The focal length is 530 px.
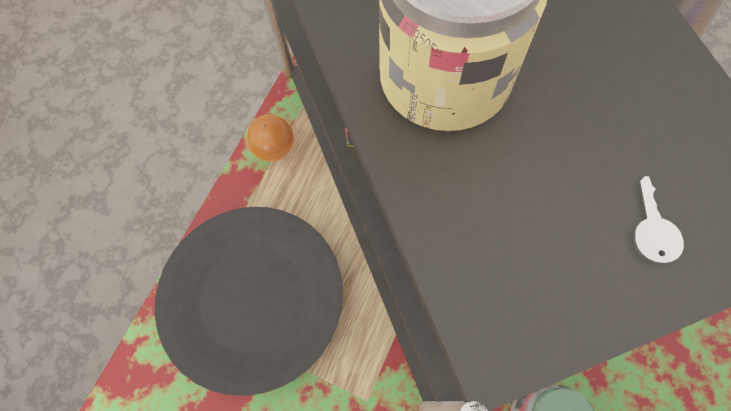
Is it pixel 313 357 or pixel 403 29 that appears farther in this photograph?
pixel 313 357

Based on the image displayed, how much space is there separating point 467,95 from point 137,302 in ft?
4.387

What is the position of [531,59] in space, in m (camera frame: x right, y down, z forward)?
(0.114, -0.100, 0.364)

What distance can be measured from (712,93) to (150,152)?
1.500 metres

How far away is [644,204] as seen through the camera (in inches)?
12.72

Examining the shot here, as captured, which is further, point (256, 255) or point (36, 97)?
point (36, 97)

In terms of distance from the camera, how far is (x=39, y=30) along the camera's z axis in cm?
174.0

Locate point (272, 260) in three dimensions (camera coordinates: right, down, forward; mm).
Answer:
(-122, 73, 697)

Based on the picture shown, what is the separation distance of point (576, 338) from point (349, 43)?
0.793ft

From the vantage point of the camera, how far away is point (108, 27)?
5.692 feet

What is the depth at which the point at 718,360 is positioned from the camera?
640mm

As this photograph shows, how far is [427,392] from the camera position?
62.4 cm

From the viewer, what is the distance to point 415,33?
267 mm

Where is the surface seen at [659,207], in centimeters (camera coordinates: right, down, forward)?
(18.0, 0.1, 32.4)

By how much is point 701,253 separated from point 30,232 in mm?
1647

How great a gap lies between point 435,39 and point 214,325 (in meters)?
0.520

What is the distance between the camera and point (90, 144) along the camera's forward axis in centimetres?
158.6

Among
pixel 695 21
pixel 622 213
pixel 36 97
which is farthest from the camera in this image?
pixel 36 97

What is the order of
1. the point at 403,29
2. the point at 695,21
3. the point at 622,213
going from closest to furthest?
the point at 403,29, the point at 622,213, the point at 695,21

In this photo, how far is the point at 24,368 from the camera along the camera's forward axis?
4.479 ft

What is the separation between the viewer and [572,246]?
31.7 cm

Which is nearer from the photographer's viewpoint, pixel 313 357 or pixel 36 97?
pixel 313 357

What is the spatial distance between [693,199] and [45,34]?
6.447 ft
